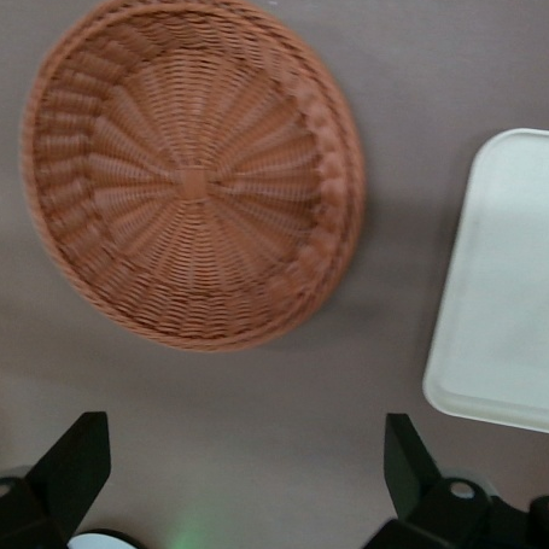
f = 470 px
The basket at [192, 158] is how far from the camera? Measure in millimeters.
411
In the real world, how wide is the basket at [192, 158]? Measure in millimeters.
286
